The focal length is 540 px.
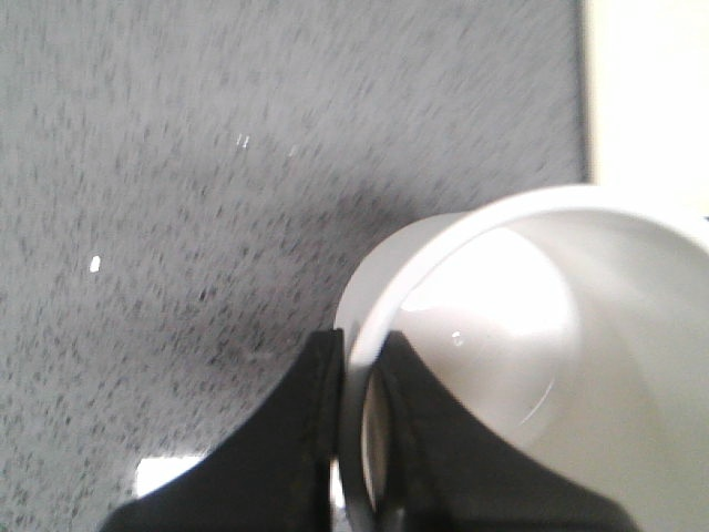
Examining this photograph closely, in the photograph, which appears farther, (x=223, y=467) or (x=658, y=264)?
(x=658, y=264)

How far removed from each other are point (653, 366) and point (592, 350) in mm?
23

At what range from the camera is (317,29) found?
0.275 meters

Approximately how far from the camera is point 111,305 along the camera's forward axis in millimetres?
241

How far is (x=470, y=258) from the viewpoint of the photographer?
0.185 meters

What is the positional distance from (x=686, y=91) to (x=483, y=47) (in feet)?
0.359

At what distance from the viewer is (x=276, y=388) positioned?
0.093 m

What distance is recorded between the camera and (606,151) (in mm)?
277

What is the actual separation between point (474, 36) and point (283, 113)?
10.8cm

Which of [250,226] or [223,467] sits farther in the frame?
[250,226]

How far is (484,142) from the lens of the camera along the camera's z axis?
0.274 m

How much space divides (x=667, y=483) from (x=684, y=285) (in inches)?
2.03

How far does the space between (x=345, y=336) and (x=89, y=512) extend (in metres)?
0.175

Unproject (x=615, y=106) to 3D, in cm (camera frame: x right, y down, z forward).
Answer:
(13.4, -6.9, 28.1)

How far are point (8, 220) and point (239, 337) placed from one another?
0.377 ft

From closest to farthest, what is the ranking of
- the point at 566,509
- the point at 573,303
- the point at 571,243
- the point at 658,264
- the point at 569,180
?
1. the point at 566,509
2. the point at 658,264
3. the point at 571,243
4. the point at 573,303
5. the point at 569,180

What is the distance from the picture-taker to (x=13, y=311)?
0.775 ft

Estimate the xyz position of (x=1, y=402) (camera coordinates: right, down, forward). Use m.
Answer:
(-0.149, 0.068, 0.230)

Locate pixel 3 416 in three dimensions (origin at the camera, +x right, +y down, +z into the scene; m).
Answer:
(-0.147, 0.073, 0.229)

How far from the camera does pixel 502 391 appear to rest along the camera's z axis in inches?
7.34

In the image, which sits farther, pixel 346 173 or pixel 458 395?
pixel 346 173

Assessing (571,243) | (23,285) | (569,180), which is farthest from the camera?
(569,180)

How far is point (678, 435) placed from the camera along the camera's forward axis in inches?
5.57
